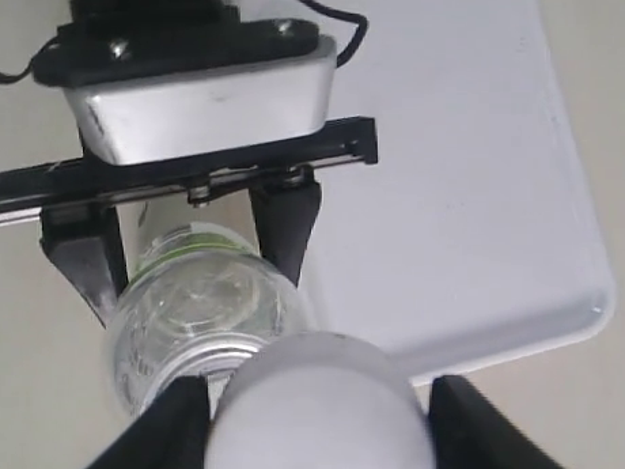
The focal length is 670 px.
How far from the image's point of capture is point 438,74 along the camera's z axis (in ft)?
1.39

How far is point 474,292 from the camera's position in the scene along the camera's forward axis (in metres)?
0.41

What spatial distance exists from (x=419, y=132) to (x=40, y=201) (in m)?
0.24

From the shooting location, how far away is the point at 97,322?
0.36 meters

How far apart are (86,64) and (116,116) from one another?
0.052 feet

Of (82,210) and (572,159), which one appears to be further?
(572,159)

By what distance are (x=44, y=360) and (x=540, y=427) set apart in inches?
11.29

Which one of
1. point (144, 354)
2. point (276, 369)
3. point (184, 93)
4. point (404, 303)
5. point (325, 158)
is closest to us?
point (276, 369)

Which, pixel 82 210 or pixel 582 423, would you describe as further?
pixel 582 423

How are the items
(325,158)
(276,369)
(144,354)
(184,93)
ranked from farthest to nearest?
(325,158) > (144,354) > (184,93) > (276,369)

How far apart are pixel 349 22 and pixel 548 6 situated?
14.5 centimetres

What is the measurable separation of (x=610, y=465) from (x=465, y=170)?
0.20 m

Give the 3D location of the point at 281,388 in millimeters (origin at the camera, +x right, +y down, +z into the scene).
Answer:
(-5, 23, 100)

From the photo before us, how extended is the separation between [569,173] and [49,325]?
32.8 centimetres

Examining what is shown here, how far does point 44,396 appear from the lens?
1.149 feet

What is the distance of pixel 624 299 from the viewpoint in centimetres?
43.6

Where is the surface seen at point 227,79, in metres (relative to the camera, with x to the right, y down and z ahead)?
(-0.023, -0.042, 0.183)

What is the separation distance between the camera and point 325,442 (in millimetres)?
97

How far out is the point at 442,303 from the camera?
402 millimetres

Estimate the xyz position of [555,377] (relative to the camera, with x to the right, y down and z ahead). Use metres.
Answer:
(0.149, 0.087, 0.412)

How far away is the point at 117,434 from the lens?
0.36 metres

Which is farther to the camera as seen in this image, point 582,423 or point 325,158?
point 582,423

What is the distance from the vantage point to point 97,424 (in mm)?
353
